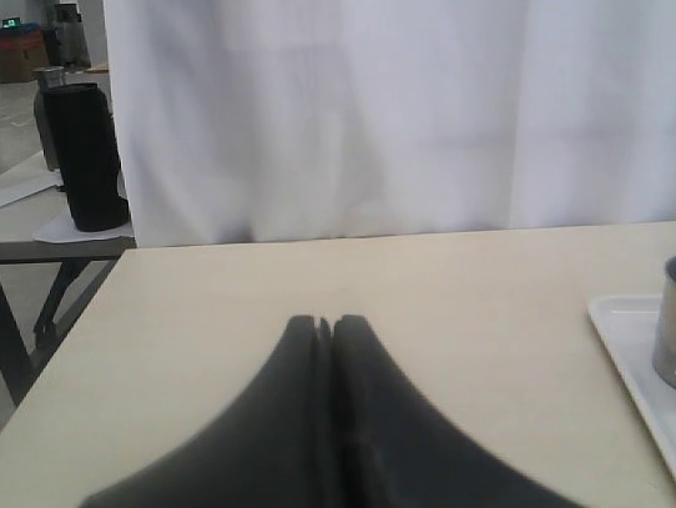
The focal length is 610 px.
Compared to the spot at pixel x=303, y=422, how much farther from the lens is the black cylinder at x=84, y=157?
0.653 meters
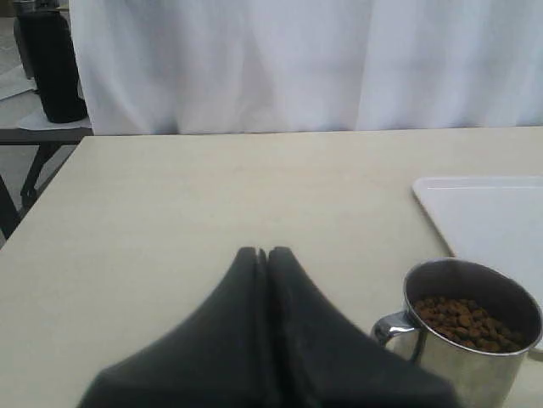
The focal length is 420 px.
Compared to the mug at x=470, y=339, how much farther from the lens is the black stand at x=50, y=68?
0.417 meters
